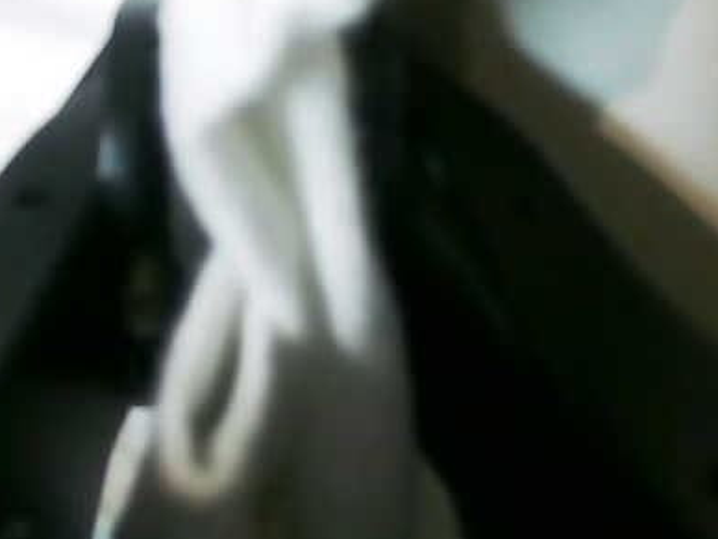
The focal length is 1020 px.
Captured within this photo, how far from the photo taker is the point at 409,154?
90 mm

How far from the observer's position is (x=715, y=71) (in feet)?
0.32

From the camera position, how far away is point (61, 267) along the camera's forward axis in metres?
0.07

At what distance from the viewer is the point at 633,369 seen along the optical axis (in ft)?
0.23

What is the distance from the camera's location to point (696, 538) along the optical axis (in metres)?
0.06

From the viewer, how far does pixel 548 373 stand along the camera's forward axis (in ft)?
0.23
